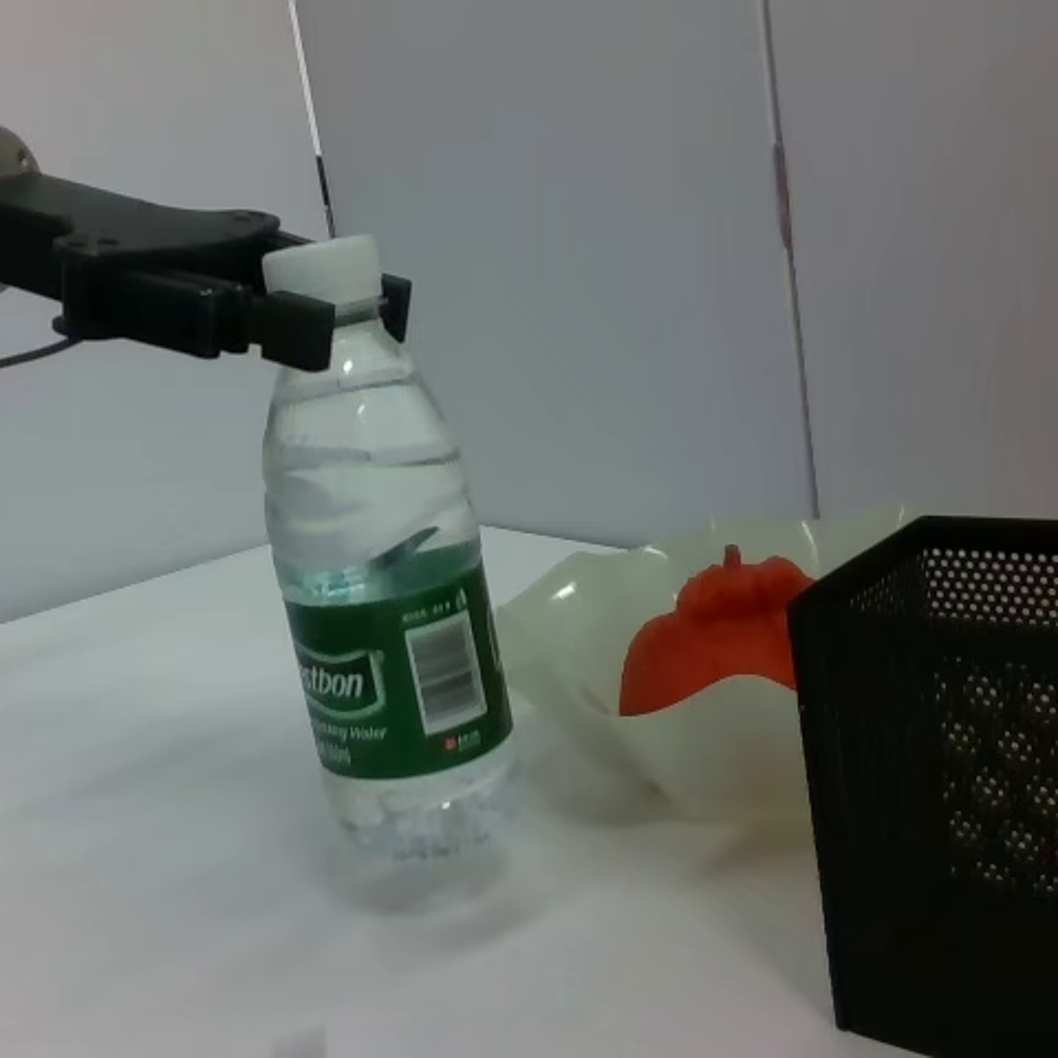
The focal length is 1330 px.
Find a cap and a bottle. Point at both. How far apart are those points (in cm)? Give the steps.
Cap: pixel (340, 270), depth: about 36.9 cm
Bottle: pixel (375, 534), depth: about 37.5 cm
Gap across the image: about 7.4 cm
Depth gap = 37.5 - 36.9 = 0.6 cm
Total distance = sqrt(gap across the image^2 + depth gap^2) = sqrt(7.4^2 + 0.6^2) = 7.4 cm
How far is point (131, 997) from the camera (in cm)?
40.1
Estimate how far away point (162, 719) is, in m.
0.639
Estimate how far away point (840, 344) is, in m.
0.624
